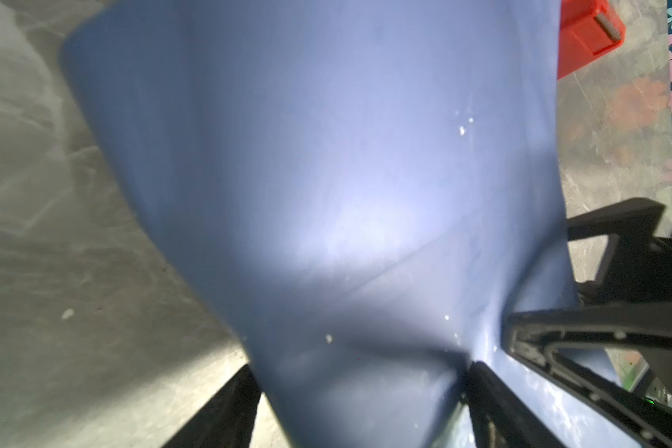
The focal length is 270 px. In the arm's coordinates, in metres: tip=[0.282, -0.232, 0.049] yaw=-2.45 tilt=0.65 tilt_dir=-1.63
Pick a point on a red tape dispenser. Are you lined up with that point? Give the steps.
Red tape dispenser: at (592, 28)
Going straight down, the gripper lands at: (314, 326)
Error right in the image ≈ 0.156 m
Error up in the image ≈ 0.164 m
Image right, in the arm's axes = (cos(yaw), sin(yaw)) = (cos(-2.45), sin(-2.45)) = (-0.770, -0.638)
Image up, in the arm's axes = (-sin(yaw), cos(yaw)) = (0.638, -0.770)
Move = error right · image right + error up · image up = 0.156 · (-0.770, -0.638) + 0.164 · (0.638, -0.770) = (-0.015, -0.226) m
New position = tip + move = (0.282, -0.232) + (-0.015, -0.226) = (0.267, -0.458) m
Length of the move = √((-0.015)² + (-0.226)²) = 0.226 m
Lined up (within 0.02 m)? 0.226 ≥ 0.02, so no
